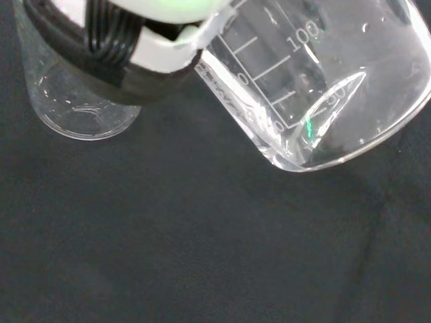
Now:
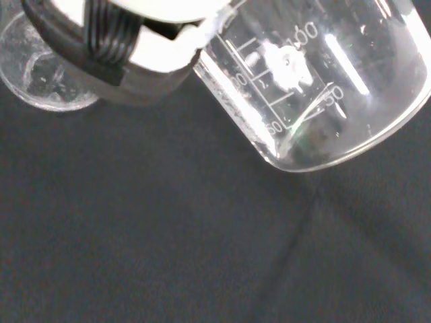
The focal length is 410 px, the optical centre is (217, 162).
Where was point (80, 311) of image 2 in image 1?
out of view
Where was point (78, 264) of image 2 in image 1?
[124, 288]
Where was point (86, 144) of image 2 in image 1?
[123, 166]
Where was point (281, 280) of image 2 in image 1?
[358, 296]
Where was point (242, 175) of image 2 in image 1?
[293, 183]
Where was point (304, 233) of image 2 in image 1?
[378, 242]
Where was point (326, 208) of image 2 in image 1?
[401, 212]
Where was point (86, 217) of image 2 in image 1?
[129, 239]
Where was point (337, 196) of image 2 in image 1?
[411, 197]
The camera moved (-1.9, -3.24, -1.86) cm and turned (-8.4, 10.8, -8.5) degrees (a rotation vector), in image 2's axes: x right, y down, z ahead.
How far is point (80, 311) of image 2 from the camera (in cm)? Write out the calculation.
Match in image 1: out of view, so can't triangulate
Depth by eye: about 22.4 cm
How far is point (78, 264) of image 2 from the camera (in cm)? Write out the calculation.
Match in image 1: (124, 288)
Lens distortion: small
Corrected for the turn = (124, 288) rotated by (8.4, -10.8, 8.5) degrees = (28, 209)
Shift in y = 209 - 264 = -55 px
Pixels from centre = 209 - 162 = 47 px
Depth = (focal length * move down - pixels from centre * move ahead) / shift = (410 * (-3.24) - 47 * (-1.86)) / (-55) = (-1328.4 - (-87.42)) / (-55) = -1240.98 / (-55) = 22.6 cm
